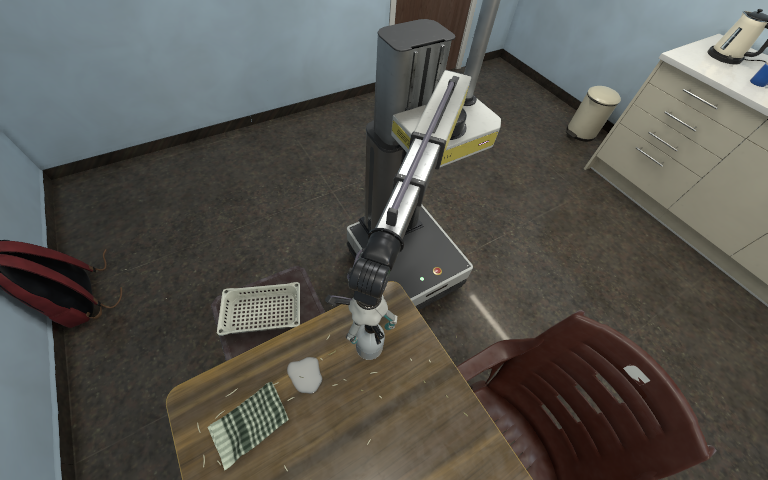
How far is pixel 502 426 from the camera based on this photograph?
4.166ft

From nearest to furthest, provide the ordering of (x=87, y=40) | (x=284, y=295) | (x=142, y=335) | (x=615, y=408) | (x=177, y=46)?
(x=615, y=408)
(x=284, y=295)
(x=142, y=335)
(x=87, y=40)
(x=177, y=46)

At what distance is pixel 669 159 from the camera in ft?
7.25

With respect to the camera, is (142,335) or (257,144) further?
(257,144)

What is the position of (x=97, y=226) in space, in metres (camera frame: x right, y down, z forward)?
(-1.782, -0.084, 2.159)

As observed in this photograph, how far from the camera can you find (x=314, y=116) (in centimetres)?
293.5

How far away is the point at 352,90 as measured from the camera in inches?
121.05

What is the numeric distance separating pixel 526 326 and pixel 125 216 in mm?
2544

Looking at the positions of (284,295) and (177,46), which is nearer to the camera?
(284,295)

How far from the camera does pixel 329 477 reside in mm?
871

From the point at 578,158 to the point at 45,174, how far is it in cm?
387.4

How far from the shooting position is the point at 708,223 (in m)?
2.16

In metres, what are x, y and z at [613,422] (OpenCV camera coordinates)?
(0.681, 0.541, 1.030)

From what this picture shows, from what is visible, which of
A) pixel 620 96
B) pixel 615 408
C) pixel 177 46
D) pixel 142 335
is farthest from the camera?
pixel 620 96

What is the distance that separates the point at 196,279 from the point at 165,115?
1.27 metres

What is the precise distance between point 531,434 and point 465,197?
159.5cm

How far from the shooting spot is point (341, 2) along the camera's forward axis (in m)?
2.49

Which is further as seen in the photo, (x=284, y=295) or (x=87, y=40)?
(x=87, y=40)

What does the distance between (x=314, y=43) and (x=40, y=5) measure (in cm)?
151.1

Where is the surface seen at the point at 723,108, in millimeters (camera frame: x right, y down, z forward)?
(1852, -717, 1893)

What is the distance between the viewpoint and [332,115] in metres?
2.96

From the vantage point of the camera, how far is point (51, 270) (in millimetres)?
1619

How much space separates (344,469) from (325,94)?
9.208 feet
